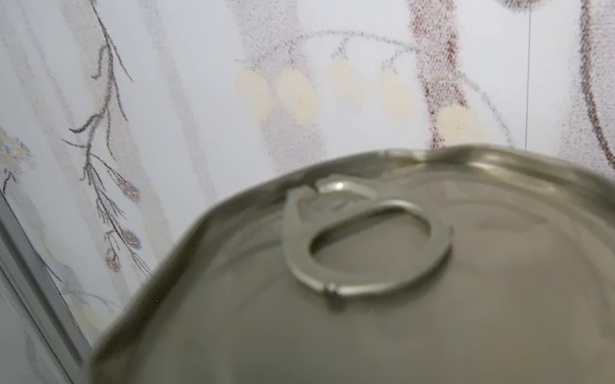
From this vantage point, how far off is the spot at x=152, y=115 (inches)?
17.6 inches.
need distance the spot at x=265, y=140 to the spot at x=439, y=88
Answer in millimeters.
148 millimeters.
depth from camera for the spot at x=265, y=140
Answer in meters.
0.381 meters.
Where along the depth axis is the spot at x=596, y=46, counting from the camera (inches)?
8.3 inches.
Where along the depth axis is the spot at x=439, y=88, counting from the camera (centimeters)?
27.4 centimeters.
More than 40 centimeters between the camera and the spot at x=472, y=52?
No.
